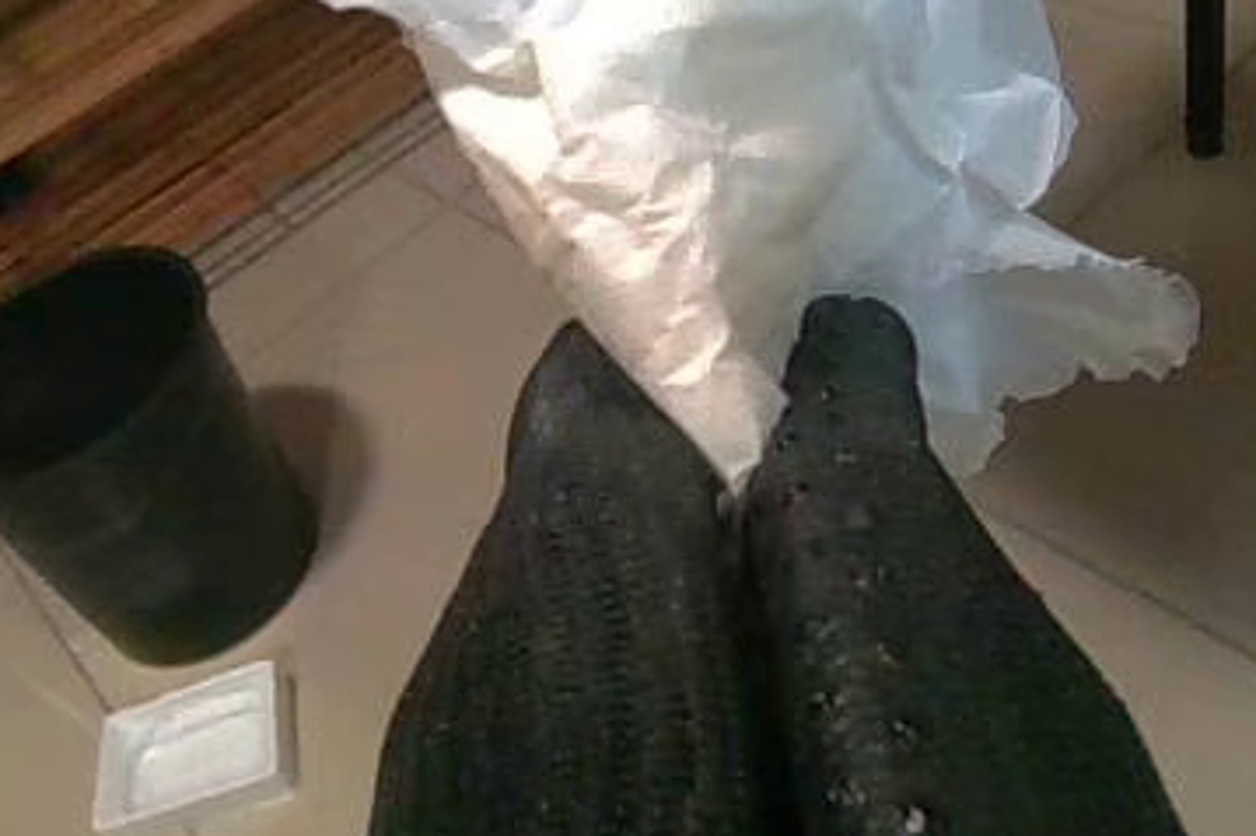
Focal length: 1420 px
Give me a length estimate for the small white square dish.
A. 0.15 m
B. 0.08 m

A

